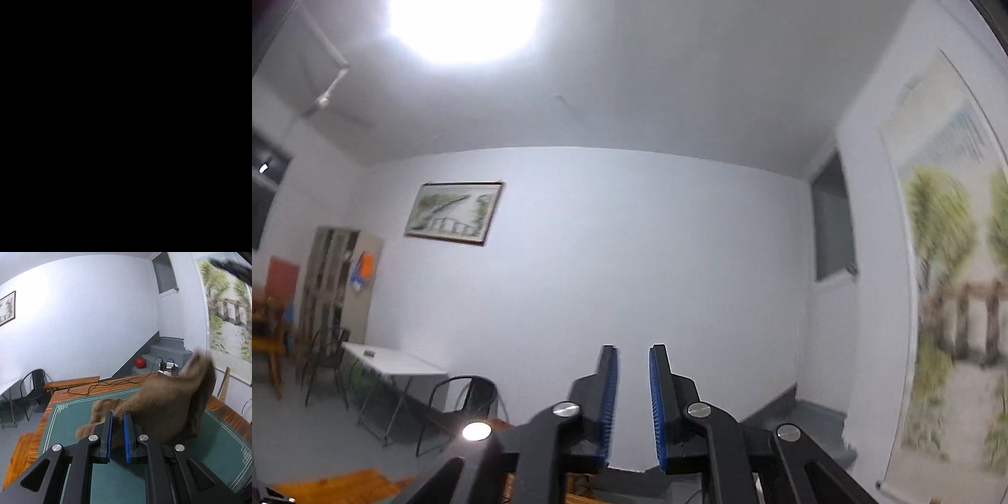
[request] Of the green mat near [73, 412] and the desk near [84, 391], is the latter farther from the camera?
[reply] yes
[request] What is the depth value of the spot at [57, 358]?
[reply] 1.81 m
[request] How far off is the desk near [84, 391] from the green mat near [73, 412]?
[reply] 0.24 m
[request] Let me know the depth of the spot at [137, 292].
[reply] 1.91 m
